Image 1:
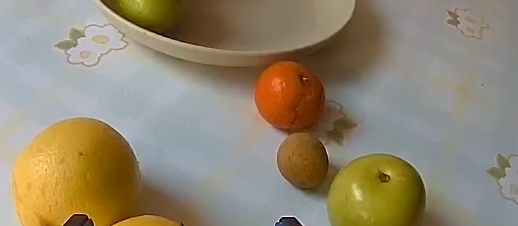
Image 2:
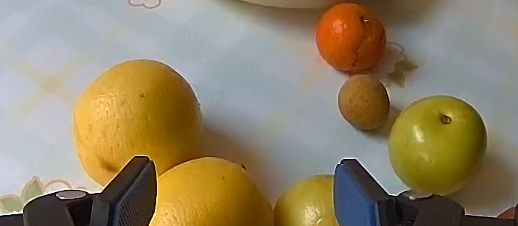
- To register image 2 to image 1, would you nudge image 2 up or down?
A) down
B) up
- A) down
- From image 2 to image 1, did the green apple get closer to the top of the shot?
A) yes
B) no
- B) no
